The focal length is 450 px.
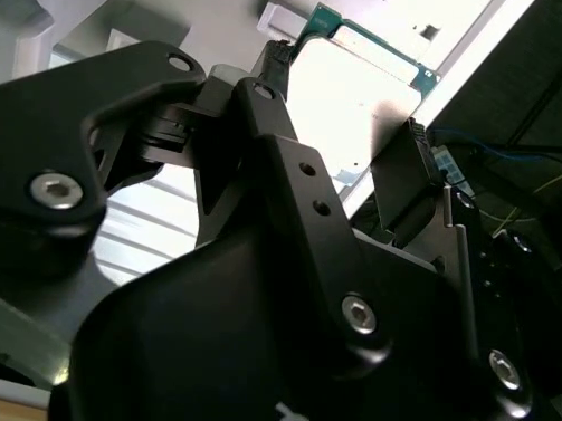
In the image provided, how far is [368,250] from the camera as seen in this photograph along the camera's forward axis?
3.66 inches

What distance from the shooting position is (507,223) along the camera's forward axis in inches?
55.85

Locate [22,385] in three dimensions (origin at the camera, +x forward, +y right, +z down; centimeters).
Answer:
(100.8, -56.0, 38.1)

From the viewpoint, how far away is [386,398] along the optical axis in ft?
0.224

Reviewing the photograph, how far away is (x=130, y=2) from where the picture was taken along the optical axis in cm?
25.0

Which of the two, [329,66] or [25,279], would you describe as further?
[329,66]

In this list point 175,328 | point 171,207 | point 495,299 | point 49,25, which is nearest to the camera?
point 175,328

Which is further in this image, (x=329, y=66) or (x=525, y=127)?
(x=525, y=127)

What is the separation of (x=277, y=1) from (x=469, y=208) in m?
0.174

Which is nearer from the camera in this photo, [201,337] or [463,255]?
[201,337]

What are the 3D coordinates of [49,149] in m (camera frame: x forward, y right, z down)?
(0.070, -0.036, -0.010)

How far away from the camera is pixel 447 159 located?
4.216 feet

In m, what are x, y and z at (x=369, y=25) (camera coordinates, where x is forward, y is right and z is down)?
(0.248, 0.051, -0.107)

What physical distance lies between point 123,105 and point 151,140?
0.019 metres

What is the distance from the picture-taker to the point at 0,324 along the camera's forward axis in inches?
2.50

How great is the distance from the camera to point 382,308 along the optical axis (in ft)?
0.233

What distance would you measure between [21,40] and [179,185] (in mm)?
229

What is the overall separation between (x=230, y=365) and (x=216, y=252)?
0.020 metres

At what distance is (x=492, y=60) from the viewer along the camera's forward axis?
1.077 meters

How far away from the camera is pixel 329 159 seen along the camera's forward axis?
6.25 inches

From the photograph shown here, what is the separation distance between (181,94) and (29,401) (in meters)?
1.114

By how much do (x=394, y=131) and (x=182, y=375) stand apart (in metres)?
0.117

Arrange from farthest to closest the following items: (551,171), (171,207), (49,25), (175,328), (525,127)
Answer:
(551,171) > (525,127) > (171,207) > (49,25) > (175,328)
